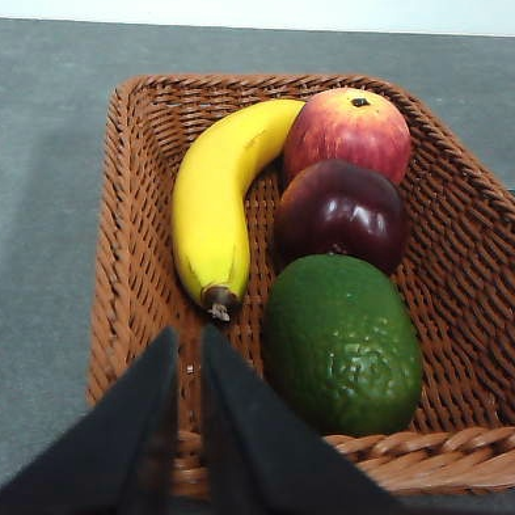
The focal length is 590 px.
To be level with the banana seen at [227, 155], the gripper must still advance 21.8 cm.
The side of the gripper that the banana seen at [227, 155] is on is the right.
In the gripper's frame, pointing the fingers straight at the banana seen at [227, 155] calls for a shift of 2.0 cm right and 2.2 cm down.
